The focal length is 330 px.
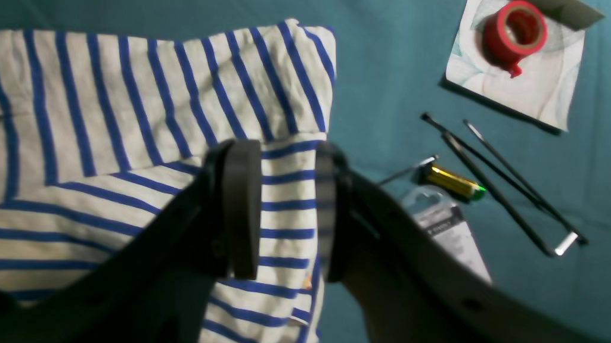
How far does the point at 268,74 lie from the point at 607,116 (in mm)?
320

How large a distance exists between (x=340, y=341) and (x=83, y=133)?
0.23 metres

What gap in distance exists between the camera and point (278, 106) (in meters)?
0.21

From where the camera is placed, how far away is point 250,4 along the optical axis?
250mm

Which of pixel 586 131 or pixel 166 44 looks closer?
pixel 166 44

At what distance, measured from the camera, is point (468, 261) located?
0.25 m

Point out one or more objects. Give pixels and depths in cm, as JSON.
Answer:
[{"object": "battery", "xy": [453, 181], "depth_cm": 26.2}, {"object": "red tape roll", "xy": [514, 31], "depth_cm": 30.0}, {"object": "T-shirt", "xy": [111, 115], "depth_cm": 20.4}]

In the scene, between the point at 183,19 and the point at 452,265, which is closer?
the point at 452,265

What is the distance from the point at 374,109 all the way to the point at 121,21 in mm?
197

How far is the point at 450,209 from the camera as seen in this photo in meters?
0.25

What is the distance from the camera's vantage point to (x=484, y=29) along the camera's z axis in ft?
0.97

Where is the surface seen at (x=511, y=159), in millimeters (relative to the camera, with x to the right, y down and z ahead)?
(175, -10, 290)

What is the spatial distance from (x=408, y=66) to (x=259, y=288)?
210mm

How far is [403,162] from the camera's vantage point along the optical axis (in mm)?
266

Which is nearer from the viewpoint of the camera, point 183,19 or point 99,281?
point 99,281

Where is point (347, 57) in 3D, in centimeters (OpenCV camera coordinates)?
(3.2, -9.0, 26.5)

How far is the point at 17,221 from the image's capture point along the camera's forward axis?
0.18 metres

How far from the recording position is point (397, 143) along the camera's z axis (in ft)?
0.88
